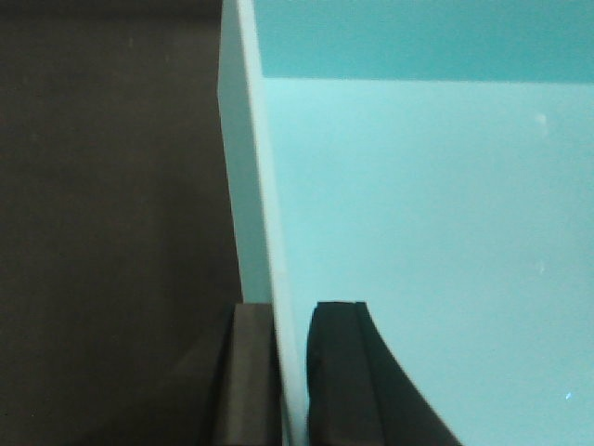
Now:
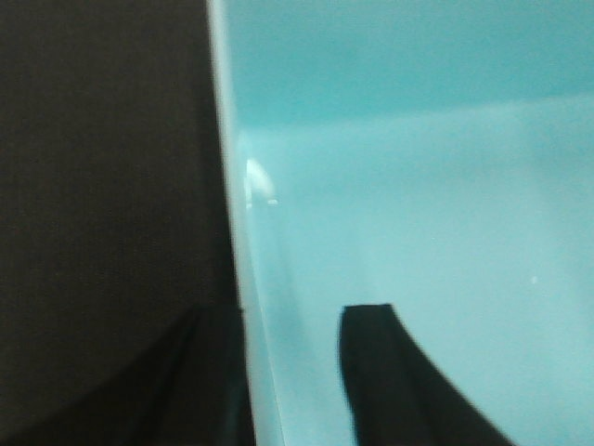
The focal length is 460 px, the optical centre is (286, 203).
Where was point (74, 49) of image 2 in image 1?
[139, 300]
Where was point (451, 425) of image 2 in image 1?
on the gripper
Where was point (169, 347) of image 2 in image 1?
on the gripper
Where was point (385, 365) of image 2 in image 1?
on the gripper
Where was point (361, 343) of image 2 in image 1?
on the gripper
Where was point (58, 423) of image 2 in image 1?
on the gripper
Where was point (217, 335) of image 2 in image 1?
on the gripper
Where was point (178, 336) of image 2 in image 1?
on the gripper
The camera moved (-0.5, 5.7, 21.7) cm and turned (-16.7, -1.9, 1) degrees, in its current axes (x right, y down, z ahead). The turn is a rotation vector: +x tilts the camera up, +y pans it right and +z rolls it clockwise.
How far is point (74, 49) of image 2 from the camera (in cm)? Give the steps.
Same point in image 1: (139, 300)
Lens distortion: small
With the camera's turn undone = (139, 300) rotated by (16.7, 1.9, -1) degrees = (159, 166)
Parallax in y = 166 - 49 = 117 px
Pixels from centre = 166 - 203 = -37 px
Depth = (focal length * move down - pixels from centre * move ahead) / parallax = (460 * 5.7 - (-37) * 21.7) / 117 = (2622 - (-802.9)) / 117 = 3424.9 / 117 = 29.3 cm
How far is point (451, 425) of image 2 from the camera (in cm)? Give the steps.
Same point in image 1: it moves with the camera, so can't triangulate
Depth ~ 6.9 cm
